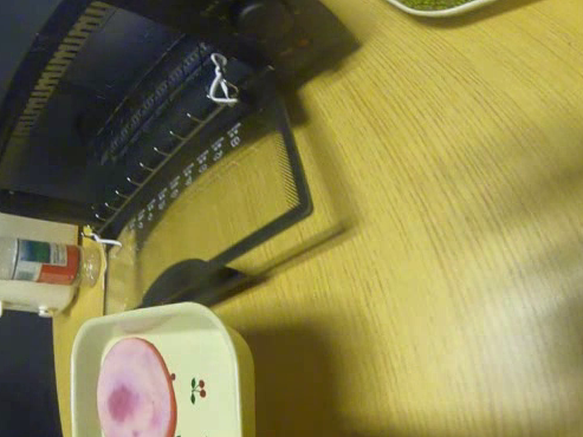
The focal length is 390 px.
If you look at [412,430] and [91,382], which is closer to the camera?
[412,430]

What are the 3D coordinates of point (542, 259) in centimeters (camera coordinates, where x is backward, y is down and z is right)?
(-13.3, 1.2, 10.6)

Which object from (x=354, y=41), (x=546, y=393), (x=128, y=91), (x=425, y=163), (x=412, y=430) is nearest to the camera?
(x=546, y=393)

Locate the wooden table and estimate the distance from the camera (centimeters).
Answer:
[486, 217], 15.6 centimeters

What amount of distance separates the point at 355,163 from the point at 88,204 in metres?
0.304

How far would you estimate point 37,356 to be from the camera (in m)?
0.693

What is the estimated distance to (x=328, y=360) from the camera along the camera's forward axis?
18.5cm

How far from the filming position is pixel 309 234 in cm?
22.3

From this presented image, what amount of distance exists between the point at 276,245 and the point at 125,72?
0.283 meters

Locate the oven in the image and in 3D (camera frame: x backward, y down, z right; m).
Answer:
(144, 65), at (-0.353, -0.194, -0.144)

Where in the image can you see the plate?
[215, 336]

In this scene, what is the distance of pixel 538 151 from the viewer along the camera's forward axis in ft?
0.481

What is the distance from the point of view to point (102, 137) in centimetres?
38.1

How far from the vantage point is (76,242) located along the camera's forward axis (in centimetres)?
52.1

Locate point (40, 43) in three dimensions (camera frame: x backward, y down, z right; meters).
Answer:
(-0.163, -0.128, -0.135)

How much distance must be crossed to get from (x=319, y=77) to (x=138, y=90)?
0.196 meters

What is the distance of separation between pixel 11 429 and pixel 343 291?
84.3 centimetres

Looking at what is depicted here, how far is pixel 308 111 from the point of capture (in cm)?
25.7

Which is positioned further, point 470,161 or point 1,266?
point 1,266

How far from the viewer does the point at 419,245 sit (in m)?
0.175
